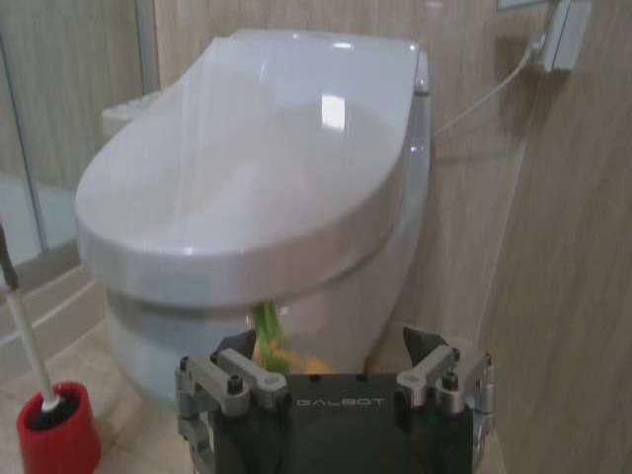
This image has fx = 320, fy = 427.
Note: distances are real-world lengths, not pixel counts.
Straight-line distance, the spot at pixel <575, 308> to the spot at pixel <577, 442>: 6.5 inches.
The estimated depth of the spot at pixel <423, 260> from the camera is 37.1 inches.
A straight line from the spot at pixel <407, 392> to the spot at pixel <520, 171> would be 33.3 inches long.
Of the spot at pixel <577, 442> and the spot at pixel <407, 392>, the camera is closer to the spot at pixel <407, 392>.
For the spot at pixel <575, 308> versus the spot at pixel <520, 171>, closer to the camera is the spot at pixel <575, 308>.
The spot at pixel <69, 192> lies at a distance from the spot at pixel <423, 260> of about 38.0 inches.
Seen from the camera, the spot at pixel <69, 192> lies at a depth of 31.8 inches.
